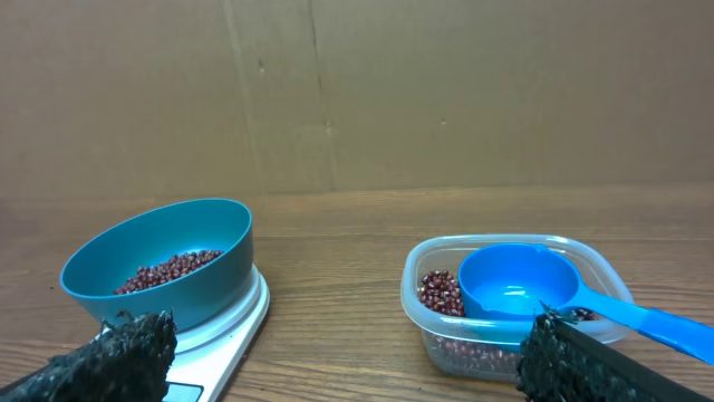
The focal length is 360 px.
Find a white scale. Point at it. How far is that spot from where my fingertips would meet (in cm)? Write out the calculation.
Where the fingertips would meet: pixel (353, 332), depth ≈ 9.5 cm
White scale: pixel (212, 346), depth ≈ 31.6 cm
Forward = object depth - fingertip depth = 31.6 - 9.5 = 22.1 cm
Right of the fingertips ≈ -12.4 cm
Down from the fingertips ≈ 9.4 cm
Straight-line distance = sqrt(forward^2 + right^2 + down^2) = sqrt(22.1^2 + (-12.4)^2 + 9.4^2) = 27.0 cm
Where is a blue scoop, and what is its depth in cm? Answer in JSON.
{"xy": [517, 275], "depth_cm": 31.8}
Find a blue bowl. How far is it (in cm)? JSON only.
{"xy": [194, 225], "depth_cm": 41.9}
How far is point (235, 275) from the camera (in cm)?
32.5
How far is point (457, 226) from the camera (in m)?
0.501
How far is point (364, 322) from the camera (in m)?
0.357
